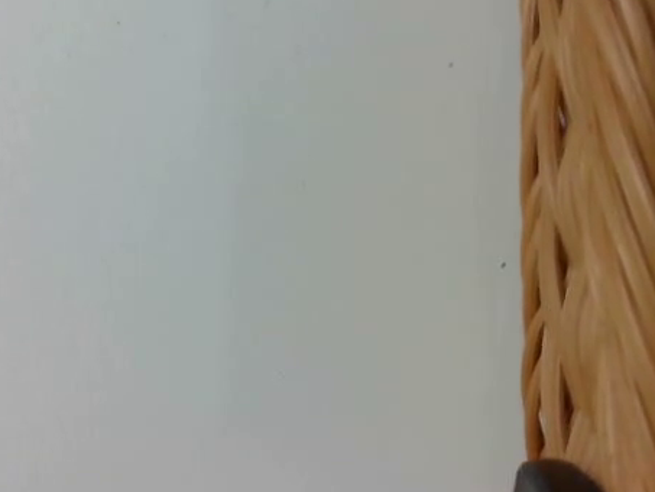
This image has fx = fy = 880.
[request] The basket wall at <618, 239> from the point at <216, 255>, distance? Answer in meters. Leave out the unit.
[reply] 0.093
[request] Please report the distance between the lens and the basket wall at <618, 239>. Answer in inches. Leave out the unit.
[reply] 4.4
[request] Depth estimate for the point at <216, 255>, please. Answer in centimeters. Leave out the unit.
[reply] 18.4
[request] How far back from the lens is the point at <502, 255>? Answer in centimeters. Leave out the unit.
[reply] 19.4
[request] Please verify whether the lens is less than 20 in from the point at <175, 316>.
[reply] Yes.
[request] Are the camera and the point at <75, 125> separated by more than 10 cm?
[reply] Yes.
